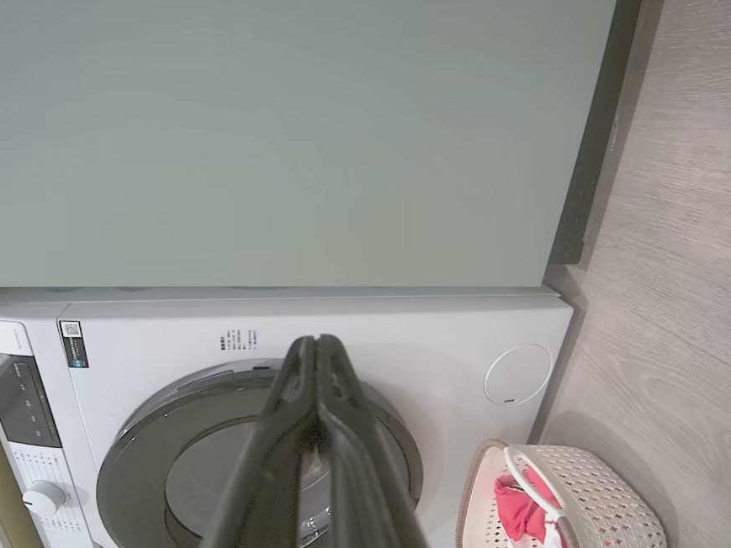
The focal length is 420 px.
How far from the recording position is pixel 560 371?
73.0cm

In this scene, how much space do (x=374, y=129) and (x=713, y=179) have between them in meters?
0.39

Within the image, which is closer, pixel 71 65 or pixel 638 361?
pixel 71 65

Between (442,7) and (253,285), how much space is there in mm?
389

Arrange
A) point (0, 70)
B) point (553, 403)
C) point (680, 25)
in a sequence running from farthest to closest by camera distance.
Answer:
point (553, 403), point (680, 25), point (0, 70)

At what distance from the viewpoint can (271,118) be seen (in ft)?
1.58

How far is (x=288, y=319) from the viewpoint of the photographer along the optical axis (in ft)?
1.80

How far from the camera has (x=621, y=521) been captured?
504 millimetres

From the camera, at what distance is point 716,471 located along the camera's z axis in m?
0.48

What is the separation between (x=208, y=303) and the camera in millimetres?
530

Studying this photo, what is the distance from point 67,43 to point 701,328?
768 mm

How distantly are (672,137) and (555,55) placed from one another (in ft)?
0.60

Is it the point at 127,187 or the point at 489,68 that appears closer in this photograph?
the point at 127,187

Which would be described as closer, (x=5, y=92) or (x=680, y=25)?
(x=5, y=92)

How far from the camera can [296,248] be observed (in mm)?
536

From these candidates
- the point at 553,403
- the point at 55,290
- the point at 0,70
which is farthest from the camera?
the point at 553,403

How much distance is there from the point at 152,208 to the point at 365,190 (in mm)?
261

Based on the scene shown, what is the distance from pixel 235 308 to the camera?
21.12 inches

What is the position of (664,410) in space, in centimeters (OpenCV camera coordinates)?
(38.2, 17.6, 54.8)

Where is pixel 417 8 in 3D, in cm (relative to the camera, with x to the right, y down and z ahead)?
(5.6, -29.1, 48.8)

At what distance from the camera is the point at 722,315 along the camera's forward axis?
1.617 ft

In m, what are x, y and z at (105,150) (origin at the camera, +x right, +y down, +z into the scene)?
(-0.291, -0.141, 0.445)

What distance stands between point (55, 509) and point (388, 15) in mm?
831
